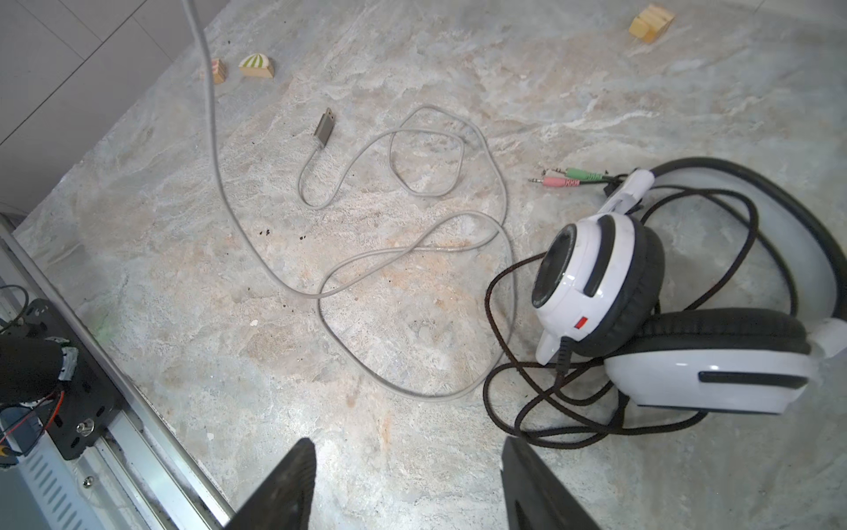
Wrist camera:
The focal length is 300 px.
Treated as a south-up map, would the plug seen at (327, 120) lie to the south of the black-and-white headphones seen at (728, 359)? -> yes
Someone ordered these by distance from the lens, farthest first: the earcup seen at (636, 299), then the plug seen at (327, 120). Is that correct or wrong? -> wrong
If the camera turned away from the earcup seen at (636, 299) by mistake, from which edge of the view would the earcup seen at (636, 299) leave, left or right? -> right
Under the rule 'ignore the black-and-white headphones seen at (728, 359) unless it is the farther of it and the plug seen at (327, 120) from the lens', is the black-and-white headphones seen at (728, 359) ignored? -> yes
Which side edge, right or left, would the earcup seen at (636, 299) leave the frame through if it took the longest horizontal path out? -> left
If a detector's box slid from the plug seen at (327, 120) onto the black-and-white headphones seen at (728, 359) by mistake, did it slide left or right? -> right
